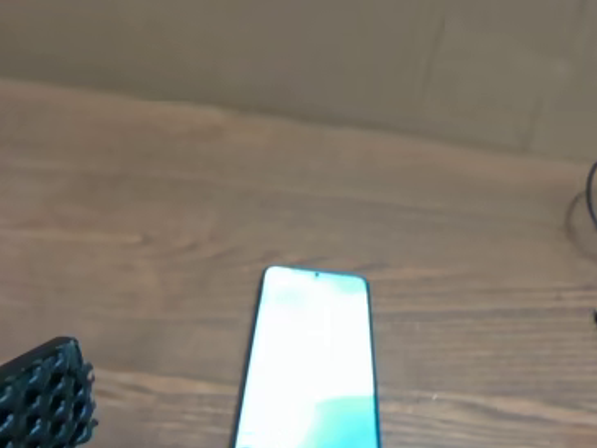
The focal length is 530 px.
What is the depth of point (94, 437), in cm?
25.7
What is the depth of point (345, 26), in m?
0.585
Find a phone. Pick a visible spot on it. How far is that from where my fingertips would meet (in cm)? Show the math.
Where the fingertips would meet: at (339, 369), depth ≈ 9.5 cm
Phone: at (308, 411), depth ≈ 28.1 cm
Forward = object depth − fingertip depth = 28.1 − 9.5 = 18.6 cm
Right of the fingertips ≈ -1.9 cm
Down from the fingertips ≈ 8.8 cm
Straight-line distance = √(forward² + right² + down²) = √(18.6² + (-1.9)² + 8.8²) = 20.7 cm
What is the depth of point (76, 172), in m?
0.448
